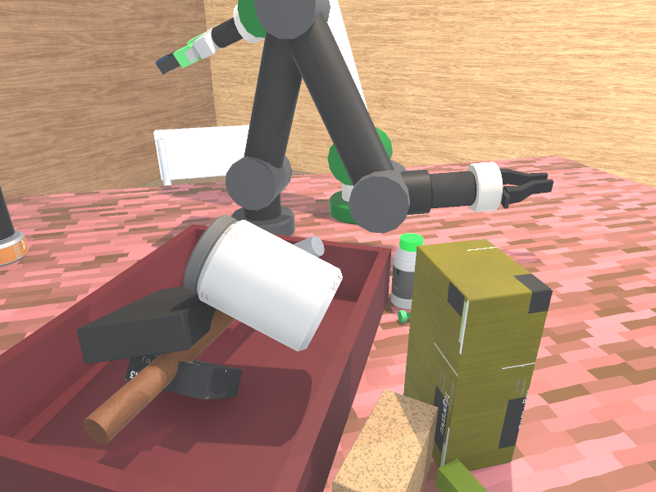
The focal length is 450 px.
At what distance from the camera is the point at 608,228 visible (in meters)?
0.86

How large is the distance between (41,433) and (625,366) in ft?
1.97

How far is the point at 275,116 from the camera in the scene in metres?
0.72

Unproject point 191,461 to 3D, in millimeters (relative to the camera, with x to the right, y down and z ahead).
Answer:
(-117, 185, 390)

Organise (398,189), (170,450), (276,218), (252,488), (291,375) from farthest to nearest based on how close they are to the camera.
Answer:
(276,218) > (398,189) > (291,375) > (170,450) > (252,488)

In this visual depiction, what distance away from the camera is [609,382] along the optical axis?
1.577ft

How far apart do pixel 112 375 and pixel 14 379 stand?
9.6cm

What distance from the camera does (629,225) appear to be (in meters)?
0.87

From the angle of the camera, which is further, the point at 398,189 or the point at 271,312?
the point at 398,189

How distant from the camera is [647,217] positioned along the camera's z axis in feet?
2.97

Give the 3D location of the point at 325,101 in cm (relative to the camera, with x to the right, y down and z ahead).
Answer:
(-0.4, -21.1, 66.4)

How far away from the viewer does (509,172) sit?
713 mm

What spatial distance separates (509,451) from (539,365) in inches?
5.99

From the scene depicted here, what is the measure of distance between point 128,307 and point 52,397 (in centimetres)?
11.1

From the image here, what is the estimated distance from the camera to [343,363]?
395 millimetres

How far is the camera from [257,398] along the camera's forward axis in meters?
0.46

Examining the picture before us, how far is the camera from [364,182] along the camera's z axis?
655 mm

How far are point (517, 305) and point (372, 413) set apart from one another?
13.7 cm

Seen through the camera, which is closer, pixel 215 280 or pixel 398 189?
pixel 215 280

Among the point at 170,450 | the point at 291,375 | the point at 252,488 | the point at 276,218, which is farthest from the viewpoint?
the point at 276,218

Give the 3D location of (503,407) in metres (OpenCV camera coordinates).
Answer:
(0.138, 0.128, 0.359)

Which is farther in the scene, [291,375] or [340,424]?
[291,375]

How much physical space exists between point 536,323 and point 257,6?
56.0 cm
